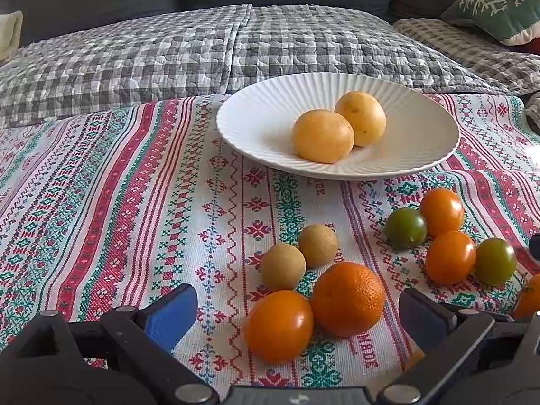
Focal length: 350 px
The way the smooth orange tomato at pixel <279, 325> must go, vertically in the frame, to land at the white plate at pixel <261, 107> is up.
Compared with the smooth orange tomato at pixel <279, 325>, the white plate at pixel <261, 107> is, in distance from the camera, farther.
